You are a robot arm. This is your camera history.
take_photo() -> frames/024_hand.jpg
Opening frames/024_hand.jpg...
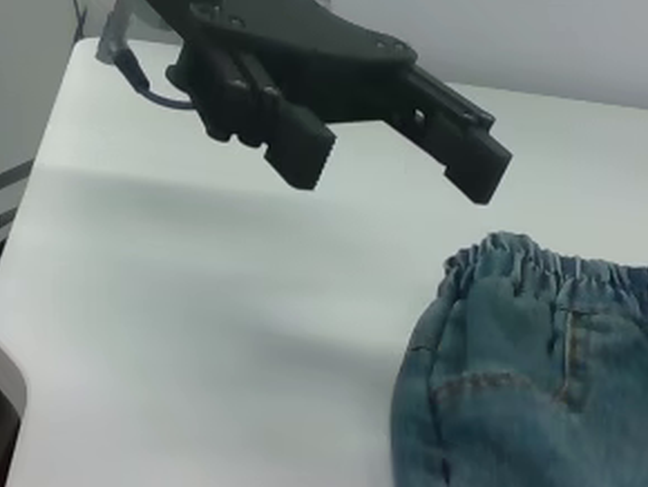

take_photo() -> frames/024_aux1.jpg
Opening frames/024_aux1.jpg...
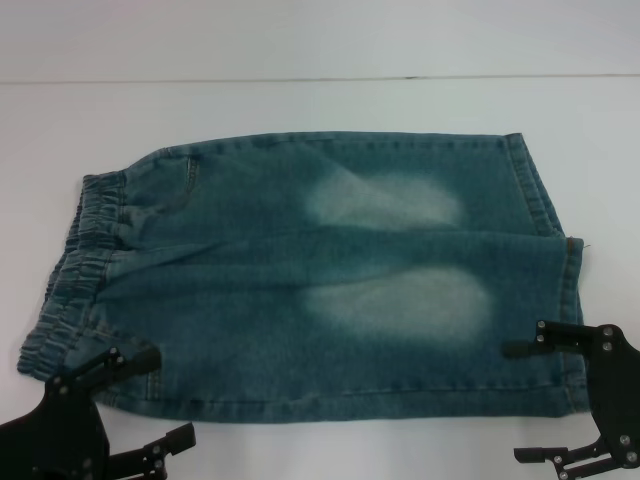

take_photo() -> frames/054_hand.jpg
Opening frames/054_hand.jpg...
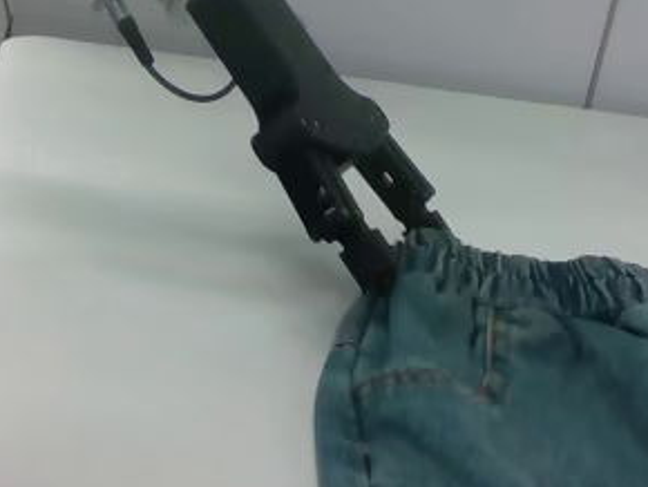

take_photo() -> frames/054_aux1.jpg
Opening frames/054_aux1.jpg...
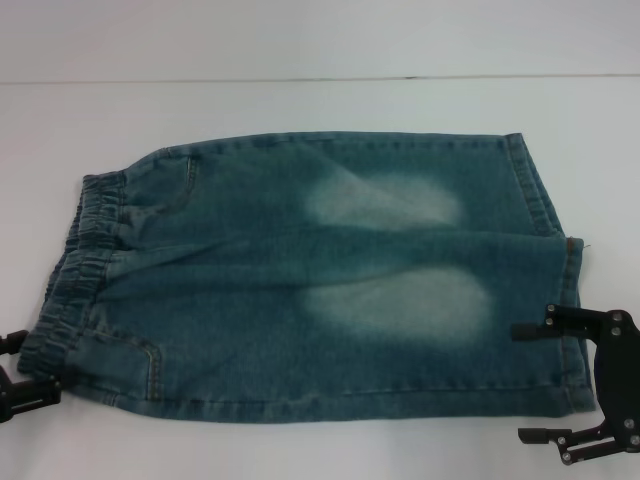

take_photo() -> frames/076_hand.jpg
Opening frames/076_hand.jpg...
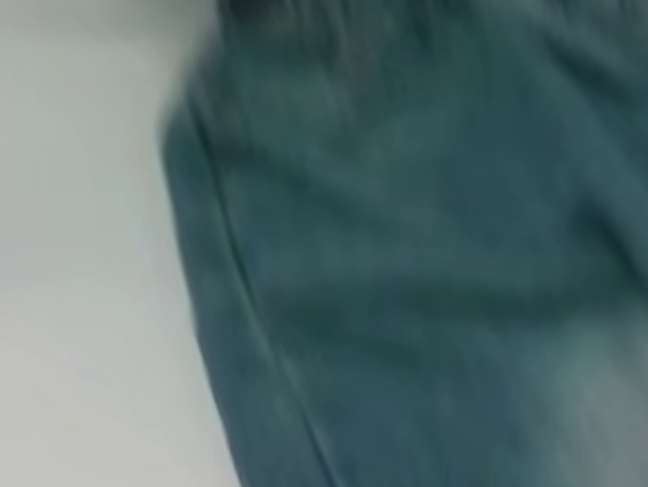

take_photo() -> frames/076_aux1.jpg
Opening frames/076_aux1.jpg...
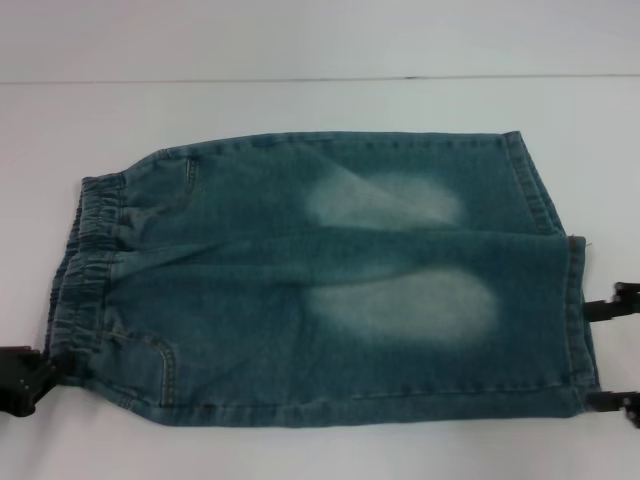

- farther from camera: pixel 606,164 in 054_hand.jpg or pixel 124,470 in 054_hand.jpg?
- pixel 606,164 in 054_hand.jpg
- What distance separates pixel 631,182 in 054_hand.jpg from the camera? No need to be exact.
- about 804 mm
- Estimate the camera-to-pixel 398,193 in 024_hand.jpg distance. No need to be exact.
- about 699 mm
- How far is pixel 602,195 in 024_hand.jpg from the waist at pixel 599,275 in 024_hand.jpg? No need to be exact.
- about 151 mm
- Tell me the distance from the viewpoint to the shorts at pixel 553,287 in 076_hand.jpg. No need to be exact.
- about 444 mm
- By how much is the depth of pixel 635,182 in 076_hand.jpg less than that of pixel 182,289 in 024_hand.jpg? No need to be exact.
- 75 mm
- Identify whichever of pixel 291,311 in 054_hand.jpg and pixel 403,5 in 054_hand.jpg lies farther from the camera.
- pixel 403,5 in 054_hand.jpg
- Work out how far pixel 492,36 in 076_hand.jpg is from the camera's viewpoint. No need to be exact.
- about 558 mm
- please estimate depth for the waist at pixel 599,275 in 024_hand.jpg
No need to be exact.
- about 606 mm
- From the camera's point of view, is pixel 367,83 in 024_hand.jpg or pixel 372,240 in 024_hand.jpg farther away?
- pixel 372,240 in 024_hand.jpg
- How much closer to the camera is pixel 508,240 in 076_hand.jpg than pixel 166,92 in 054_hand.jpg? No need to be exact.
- 342 mm
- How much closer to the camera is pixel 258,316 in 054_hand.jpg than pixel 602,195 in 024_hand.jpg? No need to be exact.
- 185 mm
